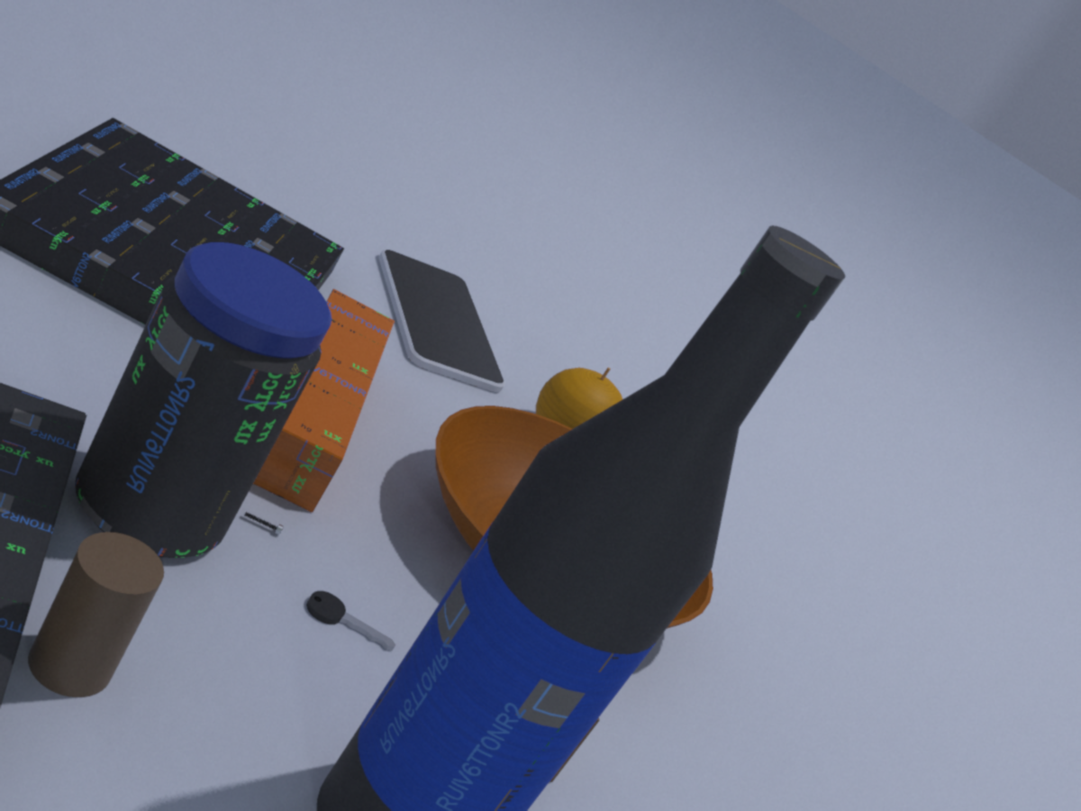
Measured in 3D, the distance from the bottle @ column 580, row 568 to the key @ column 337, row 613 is 0.230 m.
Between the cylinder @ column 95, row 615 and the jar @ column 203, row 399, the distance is 0.107 m.
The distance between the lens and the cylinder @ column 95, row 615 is 0.492 m.
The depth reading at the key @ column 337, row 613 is 0.634 m.
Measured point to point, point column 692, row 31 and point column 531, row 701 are 2.722 m apart.
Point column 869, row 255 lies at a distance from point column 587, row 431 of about 1.635 m.
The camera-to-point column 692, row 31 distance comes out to 2.980 m.
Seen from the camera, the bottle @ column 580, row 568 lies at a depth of 0.439 m.
